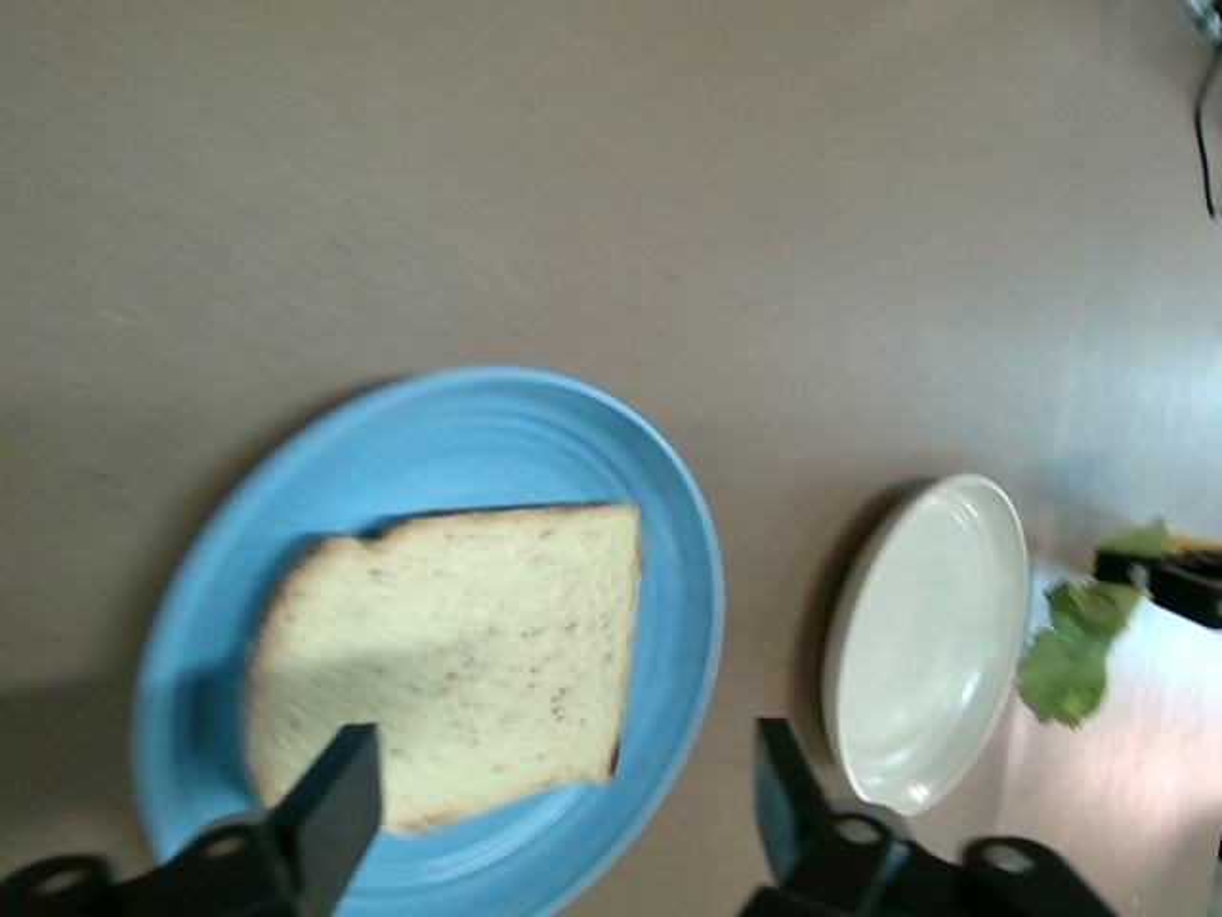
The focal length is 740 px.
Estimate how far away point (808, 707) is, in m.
0.399
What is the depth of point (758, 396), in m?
0.341
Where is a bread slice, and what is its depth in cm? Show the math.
Pixel: (464, 631)
Opposite edges: (247, 682), (628, 661)
Size in the image = √((628 − 247)² + (682 − 661)²) = 382 px
Real size ≈ 12.9 cm
Depth = focal length × real size / size in the image = 740 × 12.9 / 382 = 25.0 cm
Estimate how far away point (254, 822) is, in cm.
11.5
